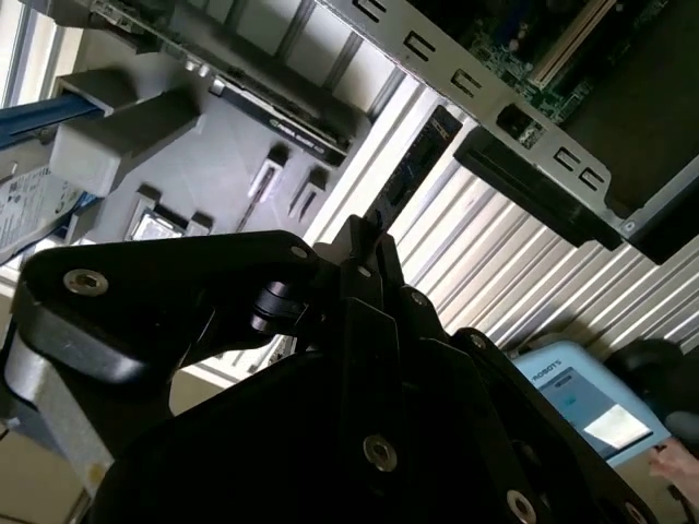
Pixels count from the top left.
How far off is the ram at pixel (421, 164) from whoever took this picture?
5.6 inches
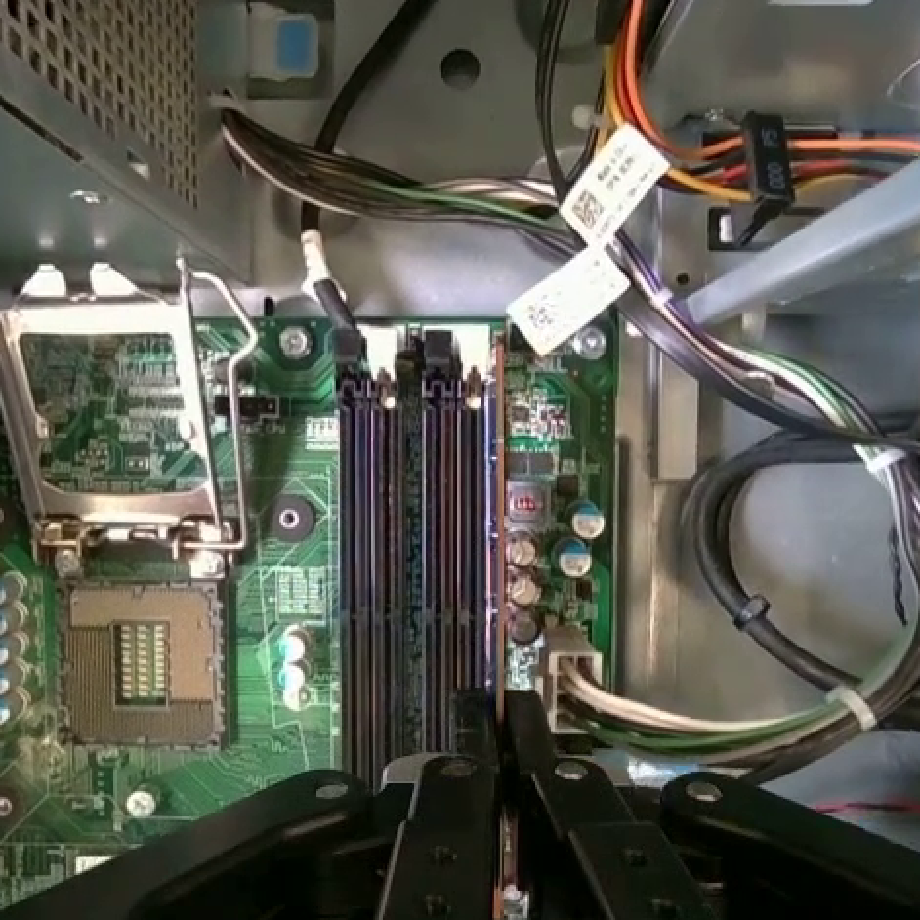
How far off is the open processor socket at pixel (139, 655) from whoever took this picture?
7.7 inches
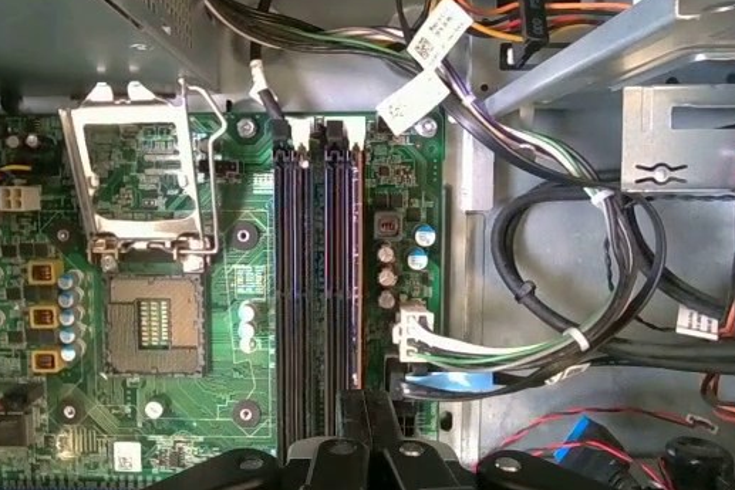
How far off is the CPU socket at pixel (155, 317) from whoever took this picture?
9.2 inches
